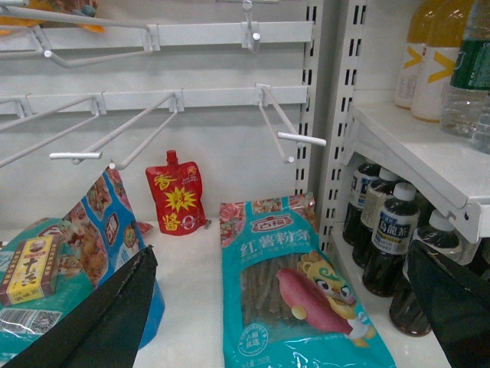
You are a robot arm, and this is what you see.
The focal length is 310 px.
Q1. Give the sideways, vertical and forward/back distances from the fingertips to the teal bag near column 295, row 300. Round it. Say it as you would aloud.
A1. Right two inches, then down eleven inches, then forward eight inches.

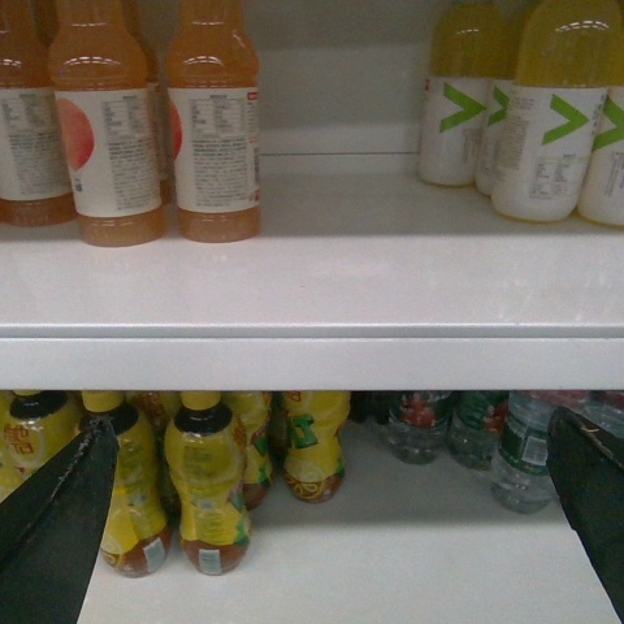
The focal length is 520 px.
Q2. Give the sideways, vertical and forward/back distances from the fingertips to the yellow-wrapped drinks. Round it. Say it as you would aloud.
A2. Left three inches, then down ten inches, then forward eight inches.

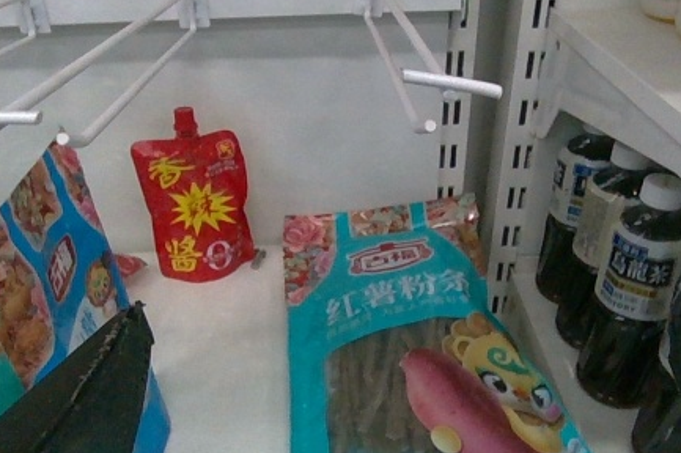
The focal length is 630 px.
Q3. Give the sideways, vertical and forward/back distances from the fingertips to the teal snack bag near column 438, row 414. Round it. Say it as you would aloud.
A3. Right two inches, then down eleven inches, then forward eight inches.

